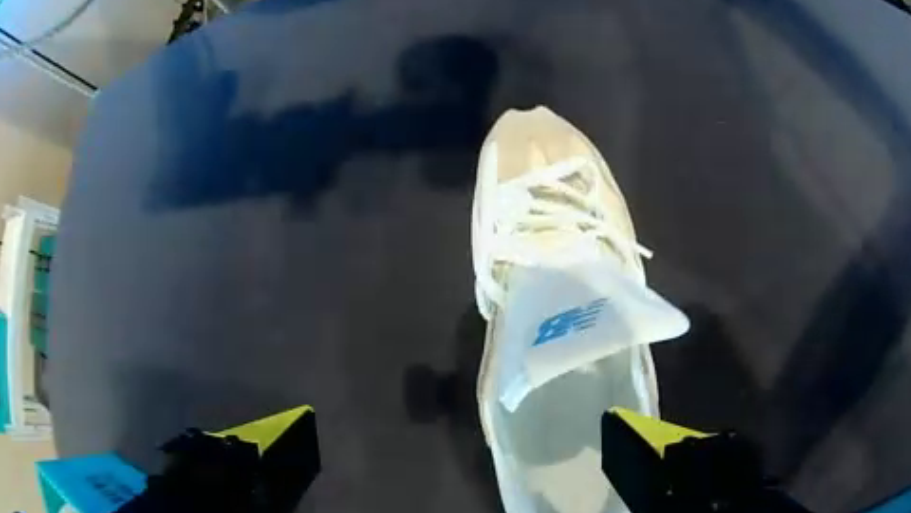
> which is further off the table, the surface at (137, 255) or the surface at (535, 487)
The surface at (535, 487).
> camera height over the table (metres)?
About 0.284 metres.
